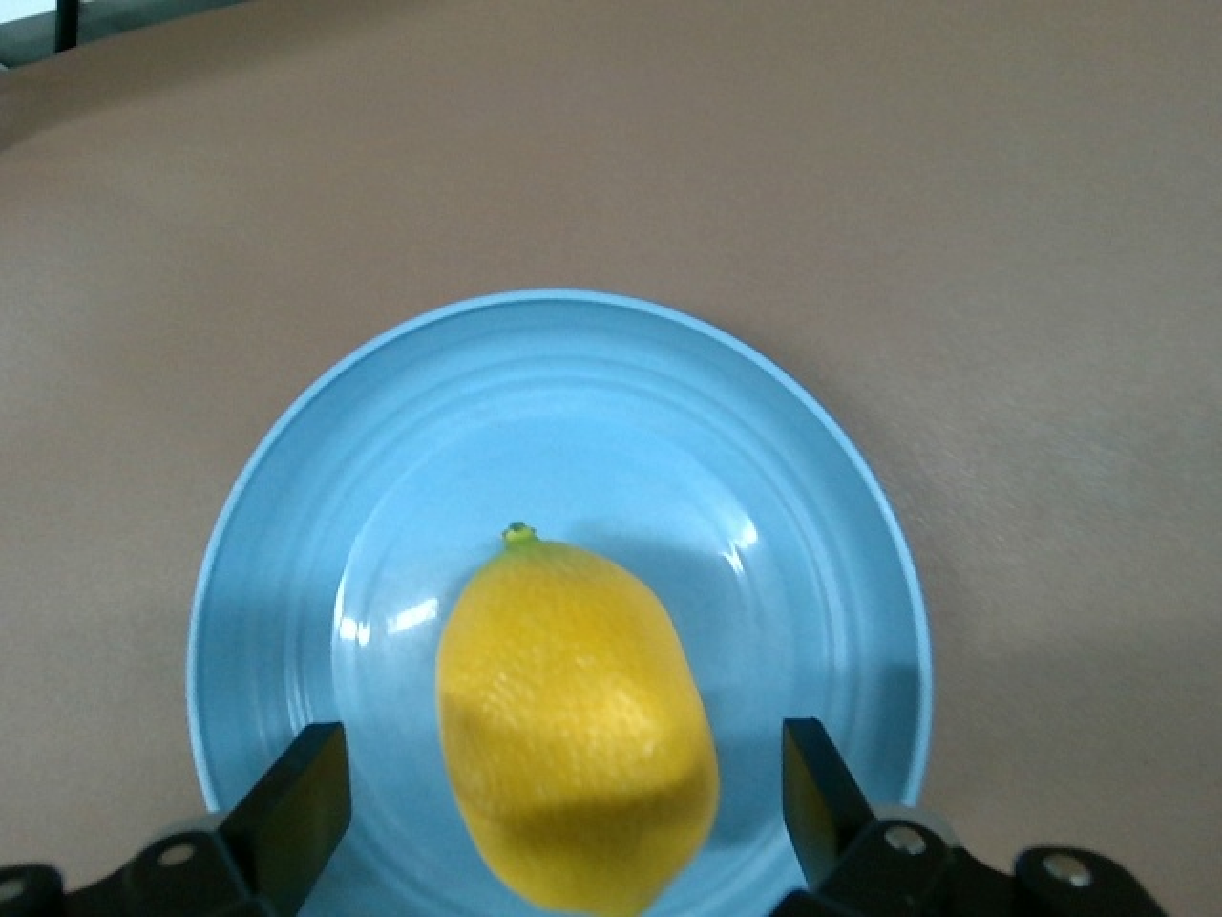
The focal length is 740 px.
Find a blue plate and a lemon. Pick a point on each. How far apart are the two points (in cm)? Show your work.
Blue plate: at (600, 419), depth ≈ 21.5 cm
Lemon: at (579, 753), depth ≈ 15.1 cm
Offset across the image ≈ 7.2 cm
Depth offset = 21.5 - 15.1 = 6.4 cm
Straight-line distance = √(offset across the image² + depth offset²) = √(7.2² + 6.4²) = 9.6 cm
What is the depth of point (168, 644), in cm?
23.5
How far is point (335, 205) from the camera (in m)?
0.245
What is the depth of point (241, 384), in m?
0.242
